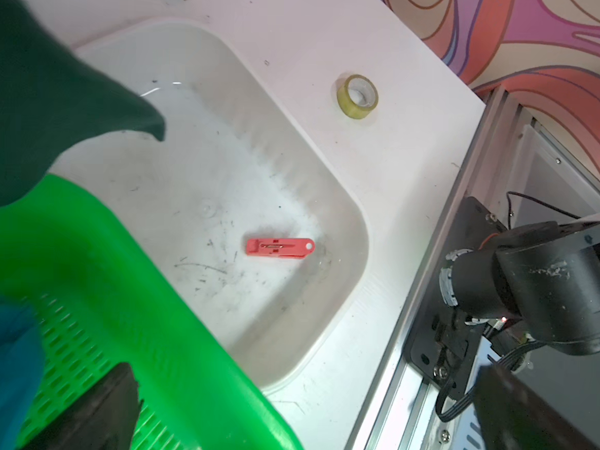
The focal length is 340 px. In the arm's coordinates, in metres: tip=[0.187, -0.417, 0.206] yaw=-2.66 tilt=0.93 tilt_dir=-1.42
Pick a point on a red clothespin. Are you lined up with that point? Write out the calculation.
Red clothespin: pixel (281, 246)
Going straight down, the gripper lands at: (227, 363)
Offset right in the picture ≈ 0.055 m
Offset up in the picture ≈ 0.079 m
Picture right, in the arm's axes = (cos(yaw), sin(yaw)) = (cos(-2.66), sin(-2.66)) = (-0.886, -0.463)
Picture up, in the arm's axes = (-sin(yaw), cos(yaw)) = (0.463, -0.886)
Move = offset right · picture right + offset up · picture up = 0.055 · (-0.886, -0.463) + 0.079 · (0.463, -0.886) = (-0.012, -0.095) m
Goal = tip + move = (0.187, -0.417) + (-0.012, -0.095) = (0.175, -0.512) m
Length of the move = √((-0.012)² + (-0.095)²) = 0.096 m
Lined up (within 0.02 m)? 0.096 ≥ 0.02, so no
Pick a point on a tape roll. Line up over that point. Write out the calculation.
Tape roll: pixel (357, 95)
Going straight down, the gripper lands at: (227, 363)
Offset right in the picture ≈ 0.146 m
Offset up in the picture ≈ 0.253 m
Picture right, in the arm's axes = (cos(yaw), sin(yaw)) = (cos(-2.66), sin(-2.66)) = (-0.886, -0.463)
Picture up, in the arm's axes = (-sin(yaw), cos(yaw)) = (0.463, -0.886)
Move = offset right · picture right + offset up · picture up = 0.146 · (-0.886, -0.463) + 0.253 · (0.463, -0.886) = (-0.012, -0.292) m
Goal = tip + move = (0.187, -0.417) + (-0.012, -0.292) = (0.175, -0.709) m
Length of the move = √((-0.012)² + (-0.292)²) = 0.292 m
Already lined up (within 0.02 m)? 0.292 ≥ 0.02, so no
